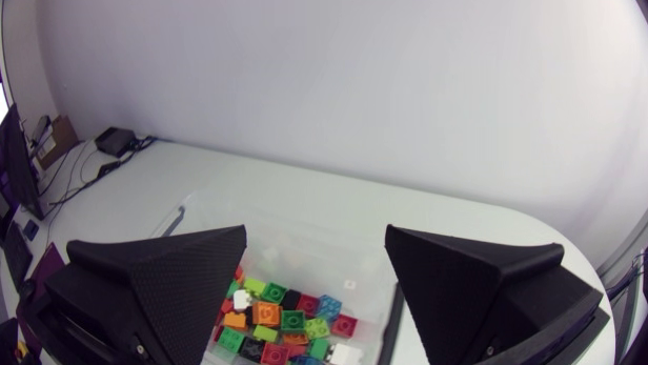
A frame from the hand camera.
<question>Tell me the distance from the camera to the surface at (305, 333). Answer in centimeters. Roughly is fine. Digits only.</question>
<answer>29</answer>
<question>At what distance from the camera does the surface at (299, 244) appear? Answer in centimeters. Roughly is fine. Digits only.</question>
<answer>27</answer>
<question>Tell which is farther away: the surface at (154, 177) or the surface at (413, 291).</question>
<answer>surface at (154, 177)</answer>
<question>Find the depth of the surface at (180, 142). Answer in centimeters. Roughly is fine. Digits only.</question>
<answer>70</answer>
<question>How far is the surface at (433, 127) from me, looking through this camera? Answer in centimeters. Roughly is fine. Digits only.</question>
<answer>44</answer>
